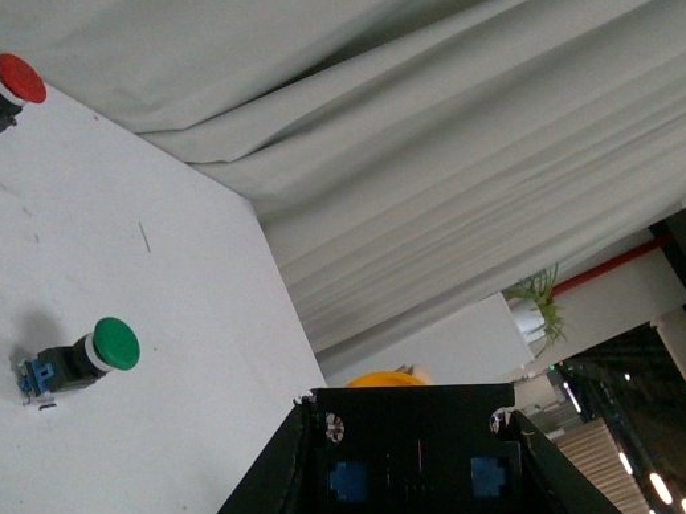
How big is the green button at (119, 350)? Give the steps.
True span ≈ 3.7 cm
Opposite edges: (101, 321), (131, 367)
Span in pixels = √((131 - 101)² + (367 - 321)²) = 55 px
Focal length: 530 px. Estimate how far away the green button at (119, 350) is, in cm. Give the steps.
Distance from the camera = focal length × true span / span in pixels = 530 × 3.7 / 55 = 35.7 cm
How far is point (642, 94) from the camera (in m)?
1.00
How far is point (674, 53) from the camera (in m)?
0.87
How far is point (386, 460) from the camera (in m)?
0.08
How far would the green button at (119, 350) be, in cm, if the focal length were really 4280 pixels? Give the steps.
Distance from the camera = focal length × true span / span in pixels = 4280 × 3.7 / 55 = 287.9 cm
